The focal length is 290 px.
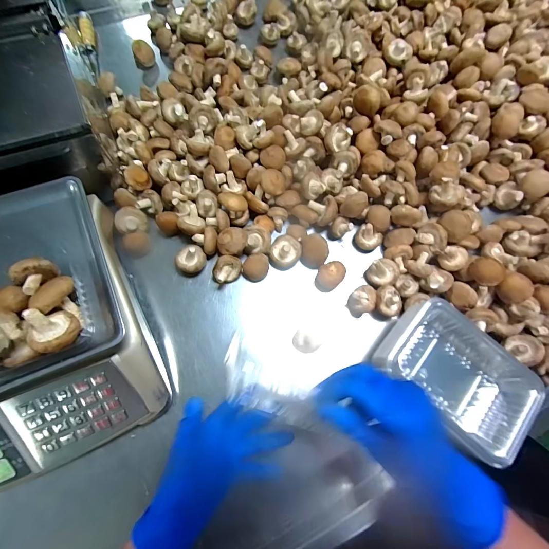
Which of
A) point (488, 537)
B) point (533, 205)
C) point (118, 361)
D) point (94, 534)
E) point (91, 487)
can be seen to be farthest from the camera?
point (533, 205)

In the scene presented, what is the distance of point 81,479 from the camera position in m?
0.415

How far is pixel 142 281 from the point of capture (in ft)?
1.638

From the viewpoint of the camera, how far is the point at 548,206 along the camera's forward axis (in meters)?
0.540

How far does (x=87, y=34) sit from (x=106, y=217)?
0.520 meters

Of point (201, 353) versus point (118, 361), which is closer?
point (118, 361)

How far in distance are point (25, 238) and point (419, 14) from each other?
0.861m

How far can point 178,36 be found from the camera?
2.141 feet

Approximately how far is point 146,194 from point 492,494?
574 mm

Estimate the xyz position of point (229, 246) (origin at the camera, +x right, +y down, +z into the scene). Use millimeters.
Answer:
(-71, -44, 458)

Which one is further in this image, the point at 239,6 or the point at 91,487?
the point at 239,6

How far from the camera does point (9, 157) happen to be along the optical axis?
1.242 feet

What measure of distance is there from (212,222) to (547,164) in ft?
2.144

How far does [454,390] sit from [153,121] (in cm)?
68.0

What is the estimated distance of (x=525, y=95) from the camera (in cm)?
57.0

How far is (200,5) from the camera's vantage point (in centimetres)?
71.6

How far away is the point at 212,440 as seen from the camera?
12.59 inches

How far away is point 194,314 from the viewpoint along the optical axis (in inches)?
18.54

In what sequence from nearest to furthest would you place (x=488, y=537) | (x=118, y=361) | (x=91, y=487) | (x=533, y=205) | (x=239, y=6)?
1. (x=488, y=537)
2. (x=118, y=361)
3. (x=91, y=487)
4. (x=533, y=205)
5. (x=239, y=6)

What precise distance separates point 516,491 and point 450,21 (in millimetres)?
868

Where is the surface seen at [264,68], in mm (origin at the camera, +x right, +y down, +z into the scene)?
(-22, -455, 644)

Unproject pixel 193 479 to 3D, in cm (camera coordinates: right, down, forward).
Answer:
(-8.0, 20.1, 28.7)

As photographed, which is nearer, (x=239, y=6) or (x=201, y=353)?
(x=201, y=353)
